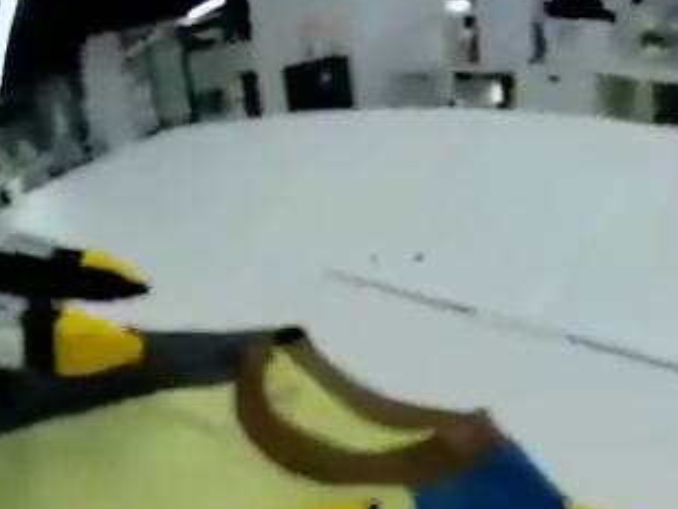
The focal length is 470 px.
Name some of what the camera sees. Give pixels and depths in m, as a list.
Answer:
- neckline (362,437): 0.183 m
- template (551,333): 0.221 m

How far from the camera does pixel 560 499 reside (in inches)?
5.19

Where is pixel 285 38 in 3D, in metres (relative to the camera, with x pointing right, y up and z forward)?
(-0.427, 1.424, 2.853)

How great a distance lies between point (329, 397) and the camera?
21.1cm

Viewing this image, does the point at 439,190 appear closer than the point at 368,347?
No

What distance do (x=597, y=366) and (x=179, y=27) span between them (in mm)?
6601

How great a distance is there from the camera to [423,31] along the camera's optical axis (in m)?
2.359

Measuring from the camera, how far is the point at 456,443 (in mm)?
165

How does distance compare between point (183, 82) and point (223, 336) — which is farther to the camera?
point (183, 82)

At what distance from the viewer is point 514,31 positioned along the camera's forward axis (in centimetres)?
197.1

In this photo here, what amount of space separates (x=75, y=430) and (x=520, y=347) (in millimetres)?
255

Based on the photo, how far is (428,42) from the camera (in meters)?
2.368

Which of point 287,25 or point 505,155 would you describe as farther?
point 287,25

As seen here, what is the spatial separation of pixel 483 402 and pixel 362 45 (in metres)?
2.707

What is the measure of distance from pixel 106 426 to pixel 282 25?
10.067 ft

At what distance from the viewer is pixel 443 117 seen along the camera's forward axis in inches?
33.26

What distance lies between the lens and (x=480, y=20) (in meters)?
2.042

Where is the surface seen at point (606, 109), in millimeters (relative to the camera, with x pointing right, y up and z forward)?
(1244, 742, 1892)
